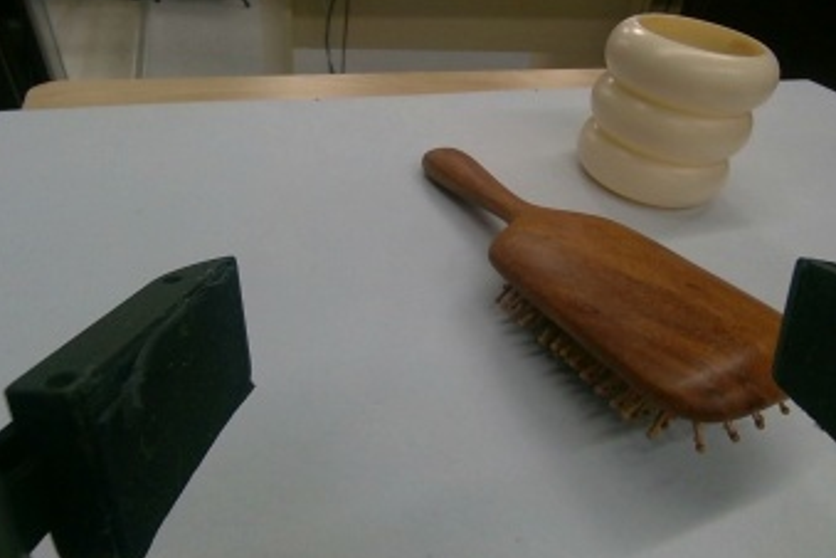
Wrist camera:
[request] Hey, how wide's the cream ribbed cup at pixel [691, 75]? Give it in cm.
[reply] 9.7 cm
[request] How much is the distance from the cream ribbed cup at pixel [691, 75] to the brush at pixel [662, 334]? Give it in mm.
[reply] 184 mm
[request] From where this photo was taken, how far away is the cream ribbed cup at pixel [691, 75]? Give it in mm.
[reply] 298 mm
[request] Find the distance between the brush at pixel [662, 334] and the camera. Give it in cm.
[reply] 18.3 cm
